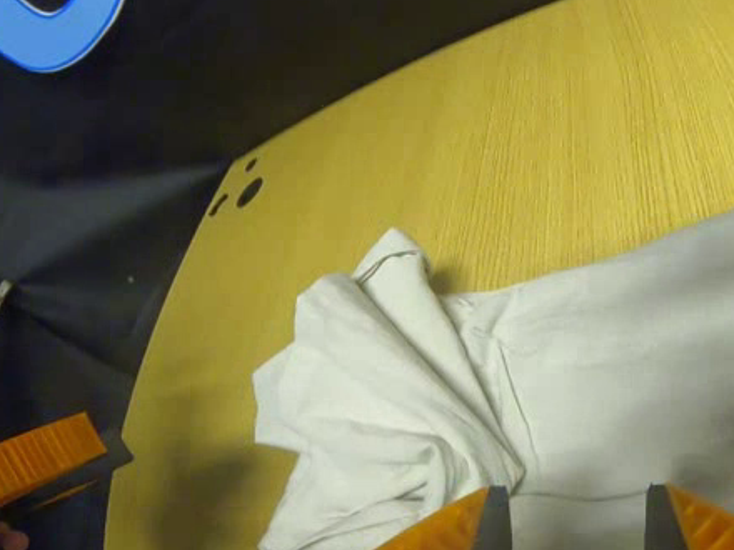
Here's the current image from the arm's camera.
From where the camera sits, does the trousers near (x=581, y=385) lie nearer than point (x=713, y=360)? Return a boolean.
False
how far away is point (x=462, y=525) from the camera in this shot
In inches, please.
Approximately 5.1 inches
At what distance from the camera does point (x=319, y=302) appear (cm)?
Approximately 32.6 centimeters
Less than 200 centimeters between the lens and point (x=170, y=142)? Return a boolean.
True
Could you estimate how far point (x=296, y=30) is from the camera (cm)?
Approximately 64.9 centimeters
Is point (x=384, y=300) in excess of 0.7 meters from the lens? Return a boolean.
False
